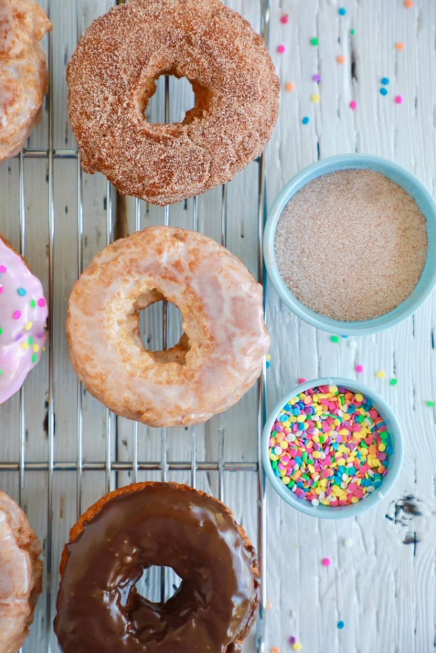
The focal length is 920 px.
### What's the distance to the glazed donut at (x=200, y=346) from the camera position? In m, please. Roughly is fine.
0.39 meters.

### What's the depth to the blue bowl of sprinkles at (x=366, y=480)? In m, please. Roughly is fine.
0.41 meters.

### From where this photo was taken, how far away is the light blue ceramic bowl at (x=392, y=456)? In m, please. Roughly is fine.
0.41 meters.

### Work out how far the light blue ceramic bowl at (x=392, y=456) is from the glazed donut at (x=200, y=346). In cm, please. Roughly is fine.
10 centimeters.

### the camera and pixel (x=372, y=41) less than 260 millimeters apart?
No.

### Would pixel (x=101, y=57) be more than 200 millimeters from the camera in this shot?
Yes.

